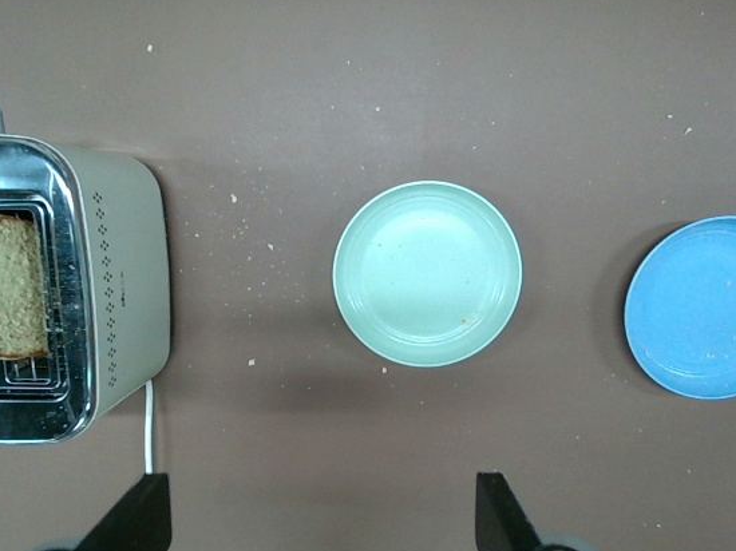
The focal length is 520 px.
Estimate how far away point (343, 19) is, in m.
0.531
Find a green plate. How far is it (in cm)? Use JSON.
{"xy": [428, 265], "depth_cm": 56.2}
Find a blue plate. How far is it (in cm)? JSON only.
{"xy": [703, 312], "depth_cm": 55.9}
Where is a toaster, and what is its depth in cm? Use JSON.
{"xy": [93, 202], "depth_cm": 41.2}
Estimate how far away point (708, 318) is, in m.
0.560
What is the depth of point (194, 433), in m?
0.607
